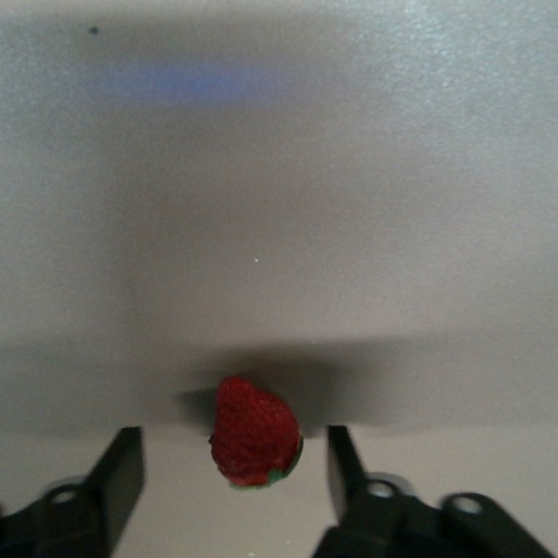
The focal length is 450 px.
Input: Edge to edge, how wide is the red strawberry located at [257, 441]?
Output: Around 29 mm across.
